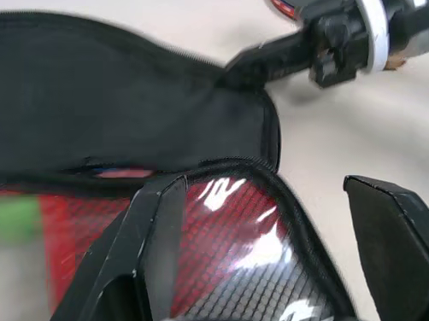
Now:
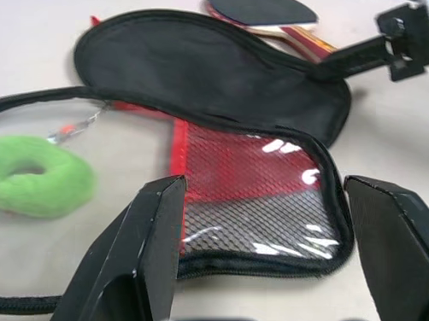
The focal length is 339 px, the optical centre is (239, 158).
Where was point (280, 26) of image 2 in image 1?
hidden
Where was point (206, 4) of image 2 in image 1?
out of view
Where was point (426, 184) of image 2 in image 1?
out of view
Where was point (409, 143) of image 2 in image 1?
out of view
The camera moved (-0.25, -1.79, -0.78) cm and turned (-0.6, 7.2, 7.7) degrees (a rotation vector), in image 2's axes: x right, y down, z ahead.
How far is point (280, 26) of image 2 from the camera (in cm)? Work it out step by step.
Match in image 1: hidden, so can't triangulate
Depth ≈ 42.8 cm
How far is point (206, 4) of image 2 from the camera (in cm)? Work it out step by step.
Match in image 1: out of view, so can't triangulate
Depth ≈ 45.3 cm
